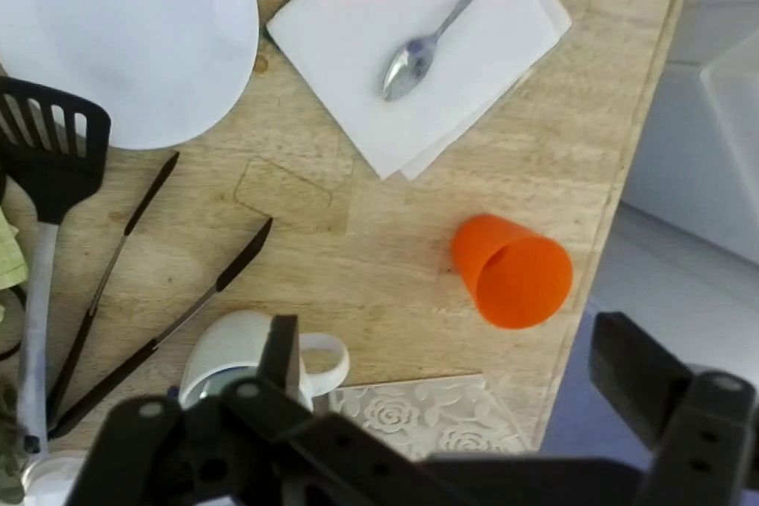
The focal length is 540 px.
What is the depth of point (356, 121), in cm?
41.0
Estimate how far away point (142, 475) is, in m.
0.089
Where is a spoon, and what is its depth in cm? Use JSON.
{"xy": [410, 67], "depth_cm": 39.3}
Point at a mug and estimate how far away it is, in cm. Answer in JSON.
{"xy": [228, 342], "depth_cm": 38.5}
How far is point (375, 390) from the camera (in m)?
0.507
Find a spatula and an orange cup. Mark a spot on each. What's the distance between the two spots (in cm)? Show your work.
Spatula: pixel (54, 163), depth ≈ 38.2 cm
Orange cup: pixel (514, 270), depth ≈ 44.3 cm
Gap in the image plane ≈ 35.0 cm
Depth gap = 44.3 - 38.2 = 6.1 cm
Distance = sqrt(gap in the image plane^2 + depth gap^2) = sqrt(35.0^2 + 6.1^2) = 35.5 cm
